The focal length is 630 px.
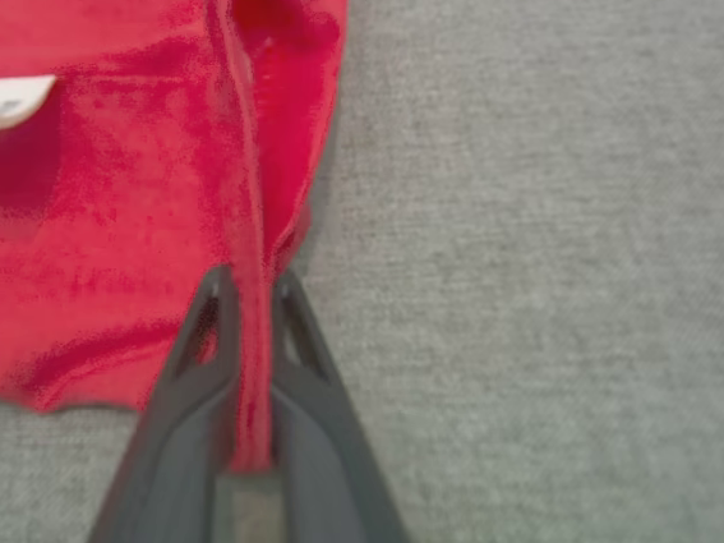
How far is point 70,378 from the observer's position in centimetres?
9.3

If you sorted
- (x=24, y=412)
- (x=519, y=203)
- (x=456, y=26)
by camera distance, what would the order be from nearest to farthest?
1. (x=24, y=412)
2. (x=519, y=203)
3. (x=456, y=26)

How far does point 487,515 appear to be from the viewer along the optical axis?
0.296 ft

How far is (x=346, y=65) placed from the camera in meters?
0.130

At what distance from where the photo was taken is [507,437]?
9.5 centimetres

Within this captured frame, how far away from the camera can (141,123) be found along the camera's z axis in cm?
11.3

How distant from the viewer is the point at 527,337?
4.04 inches

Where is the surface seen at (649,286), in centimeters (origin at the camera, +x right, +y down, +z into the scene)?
(4.5, 0.2, 10.8)

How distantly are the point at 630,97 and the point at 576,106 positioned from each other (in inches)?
0.43

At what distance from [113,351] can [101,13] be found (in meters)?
0.082

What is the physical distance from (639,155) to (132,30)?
104mm

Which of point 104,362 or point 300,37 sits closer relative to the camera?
point 104,362

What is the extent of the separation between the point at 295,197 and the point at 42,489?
62 millimetres

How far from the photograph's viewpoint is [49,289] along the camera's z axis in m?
0.098

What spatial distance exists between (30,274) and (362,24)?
0.088 m

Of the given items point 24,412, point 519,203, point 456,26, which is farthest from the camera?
point 456,26

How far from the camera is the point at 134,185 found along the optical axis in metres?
0.108

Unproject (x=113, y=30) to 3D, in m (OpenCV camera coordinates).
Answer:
(-0.054, -0.053, 0.128)

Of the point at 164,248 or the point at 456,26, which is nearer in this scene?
the point at 164,248

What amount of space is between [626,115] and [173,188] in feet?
0.285

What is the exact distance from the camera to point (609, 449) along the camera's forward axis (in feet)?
0.313

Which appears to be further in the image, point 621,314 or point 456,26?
point 456,26

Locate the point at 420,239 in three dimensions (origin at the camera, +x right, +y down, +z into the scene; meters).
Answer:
(0.010, -0.006, 0.110)
